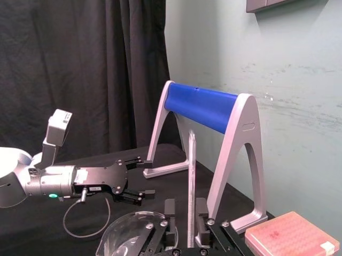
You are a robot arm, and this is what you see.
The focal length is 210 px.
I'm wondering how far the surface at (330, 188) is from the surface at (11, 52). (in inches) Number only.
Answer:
58.3
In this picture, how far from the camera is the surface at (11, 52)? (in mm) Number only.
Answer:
1078
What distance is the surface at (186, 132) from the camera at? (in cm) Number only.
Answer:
63.6
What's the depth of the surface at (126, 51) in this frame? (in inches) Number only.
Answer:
38.6
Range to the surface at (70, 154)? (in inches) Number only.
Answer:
50.0
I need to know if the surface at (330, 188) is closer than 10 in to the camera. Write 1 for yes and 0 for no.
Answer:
0
